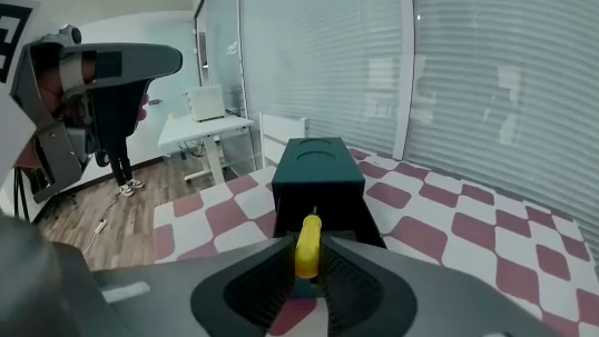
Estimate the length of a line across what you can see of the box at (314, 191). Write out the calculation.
True span ≈ 14.6 cm
Opposite edges: (272, 191), (363, 191)
Apparent span = 363 − 272 = 91 px
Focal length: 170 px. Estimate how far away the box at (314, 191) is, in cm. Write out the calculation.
Distance = focal length × true span / apparent span = 170 × 14.6 / 91 = 27.3 cm
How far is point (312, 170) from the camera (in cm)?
28.9
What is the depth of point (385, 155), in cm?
49.4
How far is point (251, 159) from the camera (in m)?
1.40
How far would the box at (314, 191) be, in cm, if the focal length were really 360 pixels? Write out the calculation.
Distance = focal length × true span / apparent span = 360 × 14.6 / 91 = 57.8 cm
